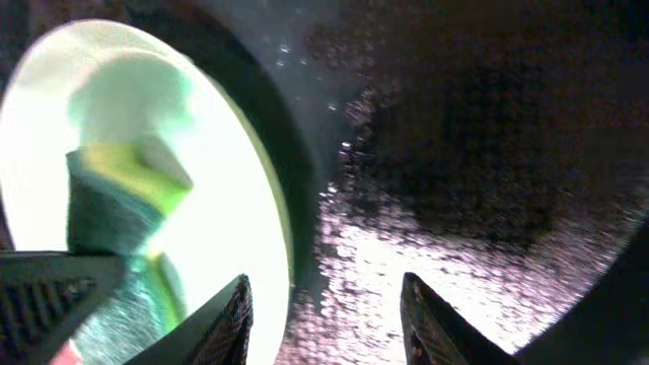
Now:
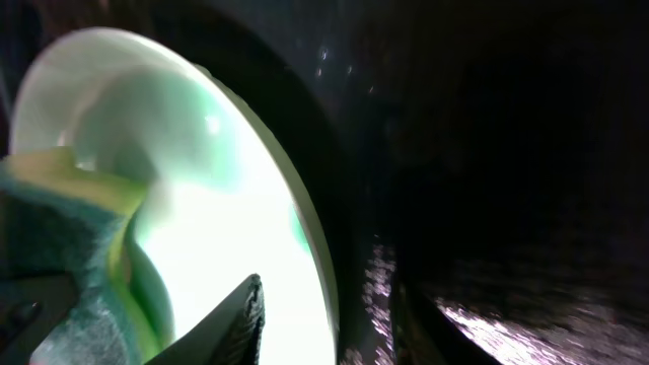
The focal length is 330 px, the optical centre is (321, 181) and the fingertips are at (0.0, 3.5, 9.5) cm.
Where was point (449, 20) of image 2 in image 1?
[375, 27]
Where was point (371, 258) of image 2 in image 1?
[318, 213]
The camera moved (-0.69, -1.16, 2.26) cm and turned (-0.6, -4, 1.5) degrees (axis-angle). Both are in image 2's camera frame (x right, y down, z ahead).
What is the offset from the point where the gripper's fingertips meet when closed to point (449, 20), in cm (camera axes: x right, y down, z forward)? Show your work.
In image 1: (375, 27)
Lens distortion: small
Without the rotation = (375, 27) rotated by (0.6, 4, -1.5) degrees = (395, 19)
Parallax in x = 395 - 449 = -54 px
Pixels from centre = 395 - 321 = 74 px
Depth = (focal length * move right - pixels from centre * move ahead) / parallax = (330 * (-0.69) - 74 * 2.26) / (-54) = (-227.7 - 167.24) / (-54) = -394.94 / (-54) = 7.3 cm
Right of the camera = (x - centre x) * depth / focal length = (449 - 321) * 7.3 / 330 = 2.8 cm
Down from the camera = (y - centre y) * depth / focal length = (20 - 181) * 7.3 / 330 = -3.6 cm
Offset = (right, down, depth) - fingertips = (2.8, -3.6, 7.3) - (0.0, 3.5, 9.5) = (2.8, -7.1, -2.2) cm
Would the fingertips close on that exact spot? no
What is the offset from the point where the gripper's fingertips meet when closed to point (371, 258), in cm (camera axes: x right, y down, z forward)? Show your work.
In image 1: (318, 213)
Lens distortion: small
Without the rotation = (318, 213) rotated by (0.6, 4, -1.5) degrees = (342, 209)
Parallax in y = 209 - 258 = -49 px
Pixels from centre = 209 - 181 = 28 px
Depth = (focal length * move down - pixels from centre * move ahead) / parallax = (330 * (-1.16) - 28 * 2.26) / (-49) = (-382.8 - 63.28) / (-49) = -446.08 / (-49) = 9.1 cm
Right of the camera = (x - centre x) * depth / focal length = (371 - 321) * 9.1 / 330 = 1.4 cm
Down from the camera = (y - centre y) * depth / focal length = (258 - 181) * 9.1 / 330 = 2.1 cm
Offset = (right, down, depth) - fingertips = (1.4, 2.1, 9.1) - (0.0, 3.5, 9.5) = (1.4, -1.4, -0.4) cm
Would the fingertips close on that exact spot? maybe
